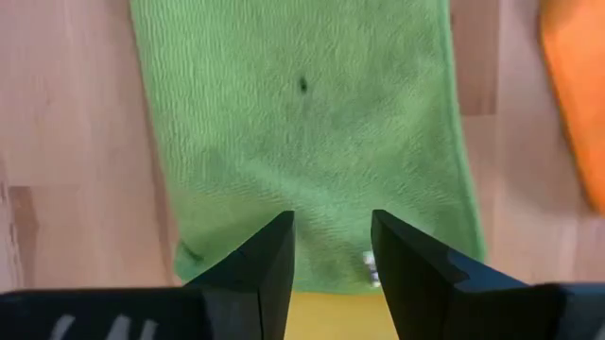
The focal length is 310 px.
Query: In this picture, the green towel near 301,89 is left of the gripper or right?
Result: Left
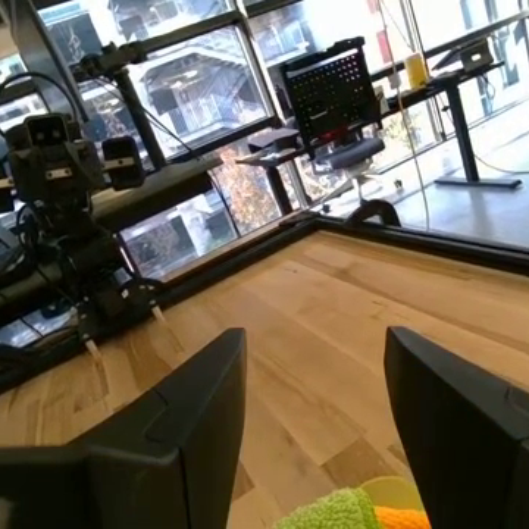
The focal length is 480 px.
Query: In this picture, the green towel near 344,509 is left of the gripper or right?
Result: Right
